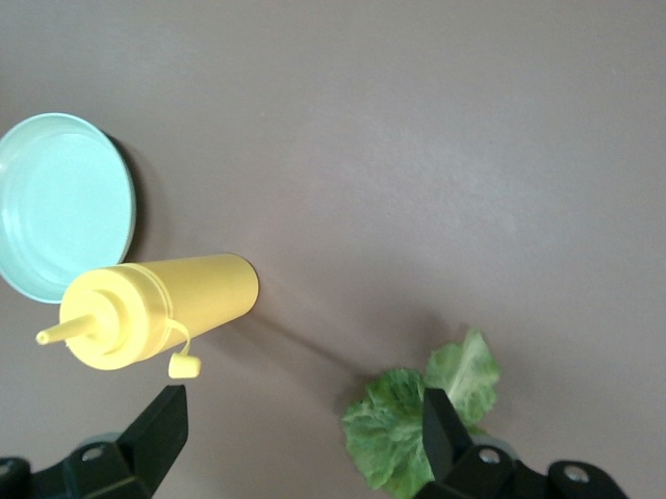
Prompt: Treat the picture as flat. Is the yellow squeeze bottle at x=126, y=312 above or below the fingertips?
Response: The yellow squeeze bottle at x=126, y=312 appears above the fingertips in the picture.

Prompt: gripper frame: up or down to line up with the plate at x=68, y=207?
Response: For pointing at the plate at x=68, y=207, the required vertical shift in the gripper's frame is up.

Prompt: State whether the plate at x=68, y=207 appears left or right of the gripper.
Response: Left, that's it.

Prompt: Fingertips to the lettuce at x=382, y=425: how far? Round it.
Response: Estimated at 21 centimetres.

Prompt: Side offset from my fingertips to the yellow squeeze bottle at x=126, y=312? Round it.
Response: 11 centimetres to the left or so.

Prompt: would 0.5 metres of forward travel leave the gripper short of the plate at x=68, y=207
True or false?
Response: False

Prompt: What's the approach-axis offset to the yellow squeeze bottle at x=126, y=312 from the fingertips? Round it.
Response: Roughly 7 centimetres.

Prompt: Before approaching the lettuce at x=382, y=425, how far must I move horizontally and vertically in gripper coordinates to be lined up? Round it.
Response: You'd move 5 centimetres to the right and 11 centimetres down.

